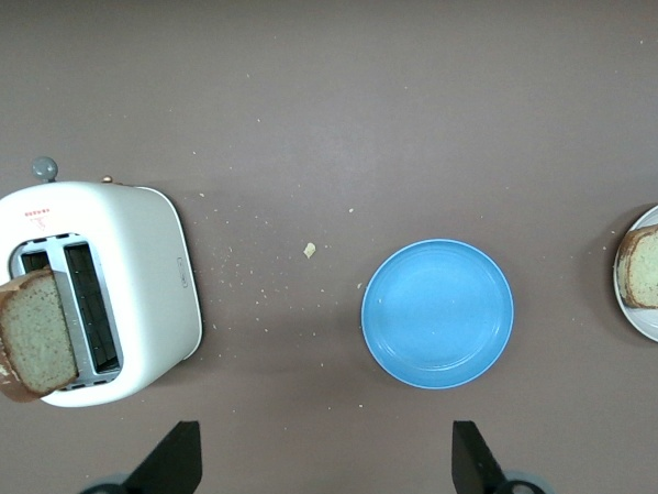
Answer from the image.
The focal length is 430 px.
How should I move — left/right, up/down — so the gripper aims at the toaster at (111,241)? Roughly is fine. Say it as you would aloud. Left: twenty-two centimetres and up: seven centimetres.
What is the depth value of the toaster at (111,241)? Roughly is fine. Say it as you would aloud. Forty centimetres.
